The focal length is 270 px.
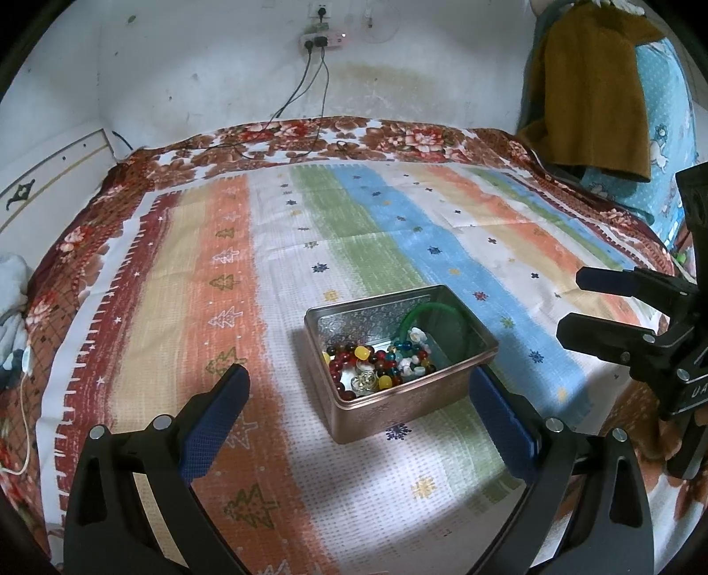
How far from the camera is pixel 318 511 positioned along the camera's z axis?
0.153 meters

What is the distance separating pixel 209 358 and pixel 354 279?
208 millimetres

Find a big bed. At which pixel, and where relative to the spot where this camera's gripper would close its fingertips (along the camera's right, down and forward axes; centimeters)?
[186, 283], offset (-24.1, -4.7, 19.6)

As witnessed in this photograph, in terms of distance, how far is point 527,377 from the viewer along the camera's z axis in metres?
0.251

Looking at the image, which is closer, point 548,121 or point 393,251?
point 393,251

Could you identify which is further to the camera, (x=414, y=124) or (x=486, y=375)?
(x=414, y=124)

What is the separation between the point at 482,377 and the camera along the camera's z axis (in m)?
0.098

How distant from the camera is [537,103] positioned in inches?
39.51

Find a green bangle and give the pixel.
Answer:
[432, 315]

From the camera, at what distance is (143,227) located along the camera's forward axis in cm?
43.6

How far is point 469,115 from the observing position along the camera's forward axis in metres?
1.127

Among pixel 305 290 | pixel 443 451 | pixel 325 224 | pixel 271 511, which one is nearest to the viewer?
pixel 271 511

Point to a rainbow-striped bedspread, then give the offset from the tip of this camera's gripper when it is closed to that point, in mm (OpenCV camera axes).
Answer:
[367,248], offset (15, -103, 292)

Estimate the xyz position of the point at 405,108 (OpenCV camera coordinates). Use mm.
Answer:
(222, -862, 1049)

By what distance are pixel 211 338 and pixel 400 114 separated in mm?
1245

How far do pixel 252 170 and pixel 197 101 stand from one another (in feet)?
1.884

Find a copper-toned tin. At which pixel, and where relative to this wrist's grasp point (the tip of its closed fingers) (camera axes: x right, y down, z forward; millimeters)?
(401,400), offset (30, 42, 49)

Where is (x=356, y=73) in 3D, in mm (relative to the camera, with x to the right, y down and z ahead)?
(-7, -935, 887)

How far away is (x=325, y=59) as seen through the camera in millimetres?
811

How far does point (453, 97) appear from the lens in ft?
3.427

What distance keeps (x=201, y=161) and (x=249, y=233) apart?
0.547 metres
